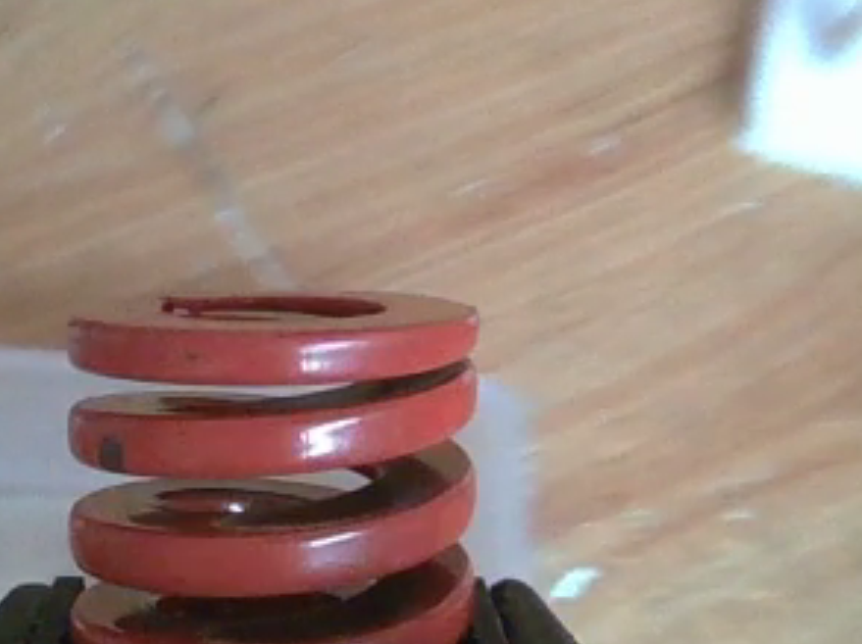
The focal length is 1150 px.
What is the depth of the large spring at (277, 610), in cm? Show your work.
True span ≈ 2.8 cm
Edges: (75, 610), (469, 610)
Span in the image = 469 - 75 = 394 px
Depth = focal length × true span / span in the image = 1150 × 2.8 / 394 = 8.2 cm
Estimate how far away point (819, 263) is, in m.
0.280
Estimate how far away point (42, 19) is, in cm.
30.7
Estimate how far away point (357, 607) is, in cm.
7.8
